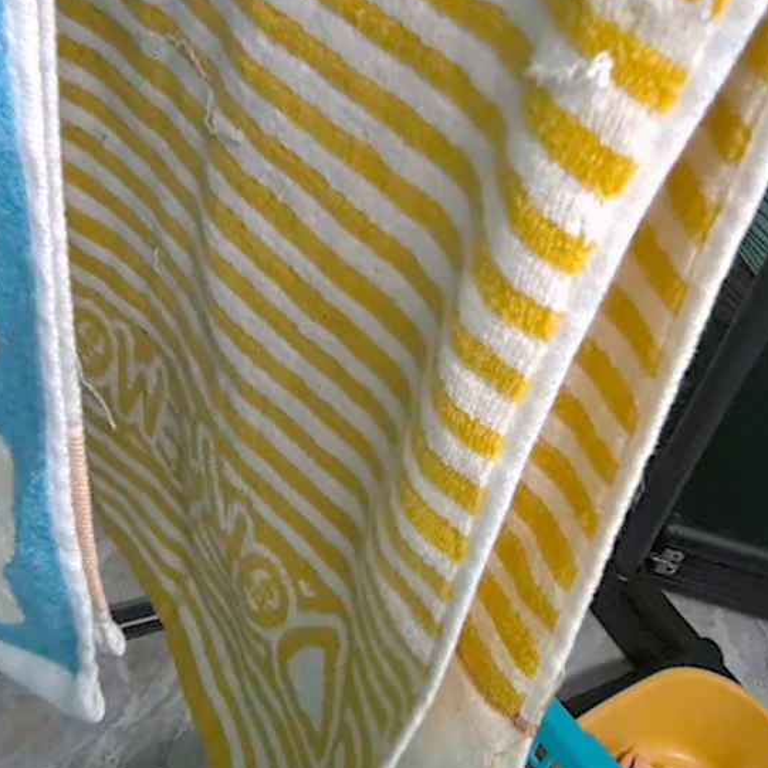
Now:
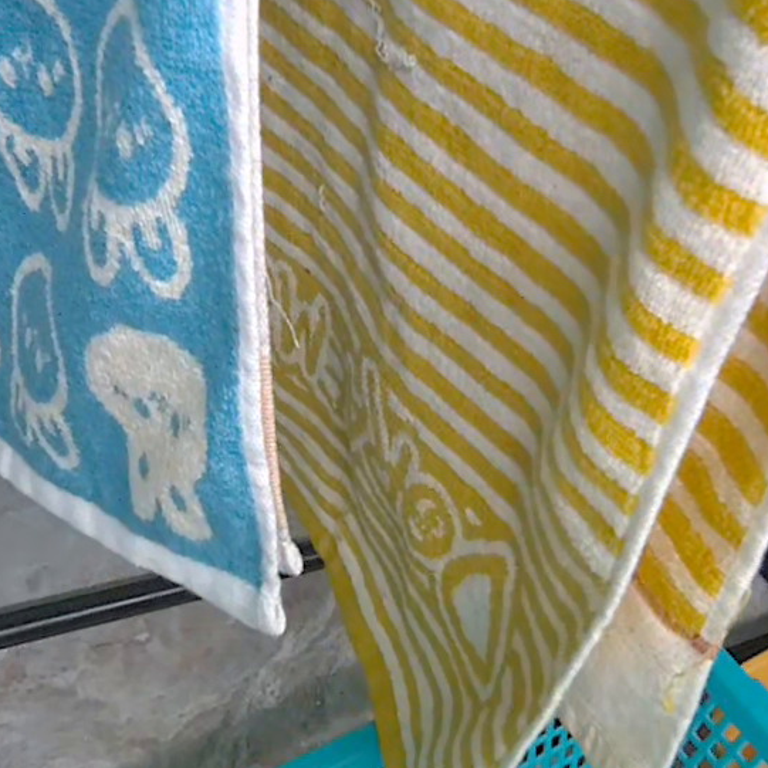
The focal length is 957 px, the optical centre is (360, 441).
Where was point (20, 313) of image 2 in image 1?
out of view
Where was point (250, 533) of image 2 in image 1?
[64, 617]
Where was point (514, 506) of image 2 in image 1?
[345, 580]
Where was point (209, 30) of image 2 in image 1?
[3, 111]
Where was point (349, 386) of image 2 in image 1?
[186, 451]
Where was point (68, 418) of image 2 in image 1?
out of view
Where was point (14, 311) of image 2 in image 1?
out of view
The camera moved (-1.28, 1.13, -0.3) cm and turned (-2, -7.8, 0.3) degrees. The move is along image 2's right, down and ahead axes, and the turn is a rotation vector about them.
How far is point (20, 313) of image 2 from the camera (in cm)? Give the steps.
Match in image 1: out of view, so can't triangulate
Depth: about 30.6 cm
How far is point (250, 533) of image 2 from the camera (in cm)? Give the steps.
Match in image 1: (64, 617)
Lens distortion: small, but non-square pixels can throw off triangulation
Depth: about 26.7 cm
